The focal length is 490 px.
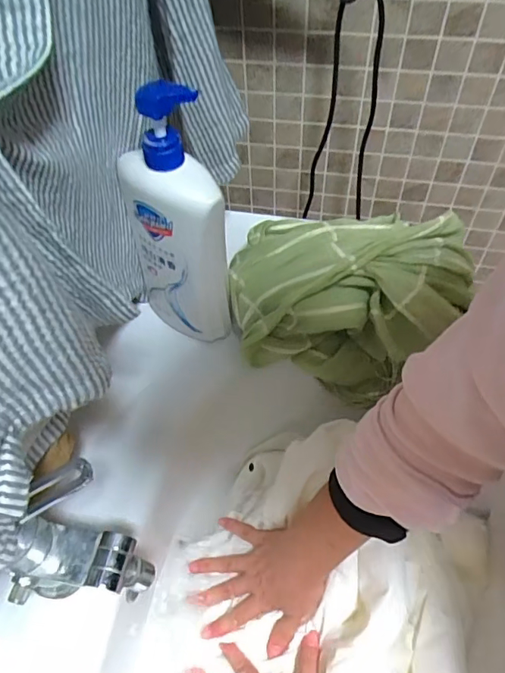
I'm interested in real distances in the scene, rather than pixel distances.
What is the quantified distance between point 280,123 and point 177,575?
2.066 ft

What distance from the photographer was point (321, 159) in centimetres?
76.4

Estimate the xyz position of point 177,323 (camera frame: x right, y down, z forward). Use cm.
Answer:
(-9.3, -1.6, 60.3)

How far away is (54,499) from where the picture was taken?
13.27 inches

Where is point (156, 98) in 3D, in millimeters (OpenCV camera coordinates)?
(-76, -189, 388)

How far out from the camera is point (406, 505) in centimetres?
33.6

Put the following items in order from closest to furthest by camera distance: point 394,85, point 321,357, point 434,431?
point 434,431
point 321,357
point 394,85

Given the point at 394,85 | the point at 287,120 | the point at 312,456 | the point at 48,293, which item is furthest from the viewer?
the point at 287,120

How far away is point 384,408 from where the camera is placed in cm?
35.5

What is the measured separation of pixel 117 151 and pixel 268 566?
1.417 feet

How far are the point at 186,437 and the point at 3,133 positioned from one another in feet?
1.274

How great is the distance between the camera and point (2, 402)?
10.49 inches

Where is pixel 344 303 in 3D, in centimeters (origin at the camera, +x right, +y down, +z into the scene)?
(9.7, -3.5, 51.3)

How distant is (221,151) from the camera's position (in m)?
0.540

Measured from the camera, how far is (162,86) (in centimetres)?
39.7

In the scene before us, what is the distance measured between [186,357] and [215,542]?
0.219m

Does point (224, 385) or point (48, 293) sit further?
point (224, 385)

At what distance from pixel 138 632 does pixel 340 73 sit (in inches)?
28.30

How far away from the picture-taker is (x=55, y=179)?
380 millimetres

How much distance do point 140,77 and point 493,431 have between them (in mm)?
412

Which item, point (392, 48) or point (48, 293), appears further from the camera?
point (392, 48)

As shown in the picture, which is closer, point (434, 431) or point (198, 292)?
point (434, 431)

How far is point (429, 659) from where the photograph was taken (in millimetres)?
412
